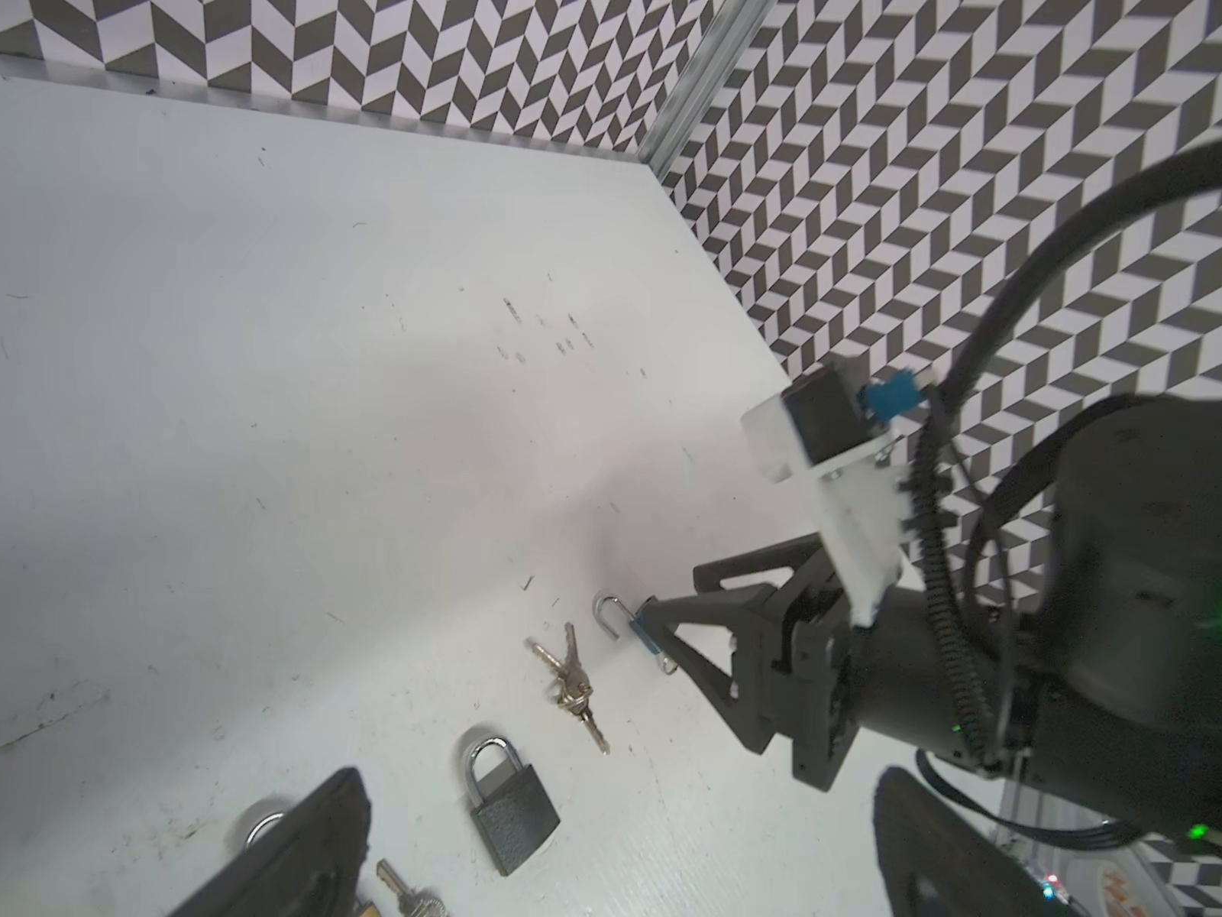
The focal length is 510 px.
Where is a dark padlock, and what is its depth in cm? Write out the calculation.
Location: (516, 816)
Endpoints: (474, 817), (540, 784)
Size in the image = √((540 − 474)² + (817 − 784)²) = 74 px
Real size ≈ 3.2 cm
Depth = focal length × real size / size in the image = 510 × 3.2 / 74 = 22.1 cm
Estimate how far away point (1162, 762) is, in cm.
14.6
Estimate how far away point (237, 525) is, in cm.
22.6
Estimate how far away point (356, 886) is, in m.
0.085
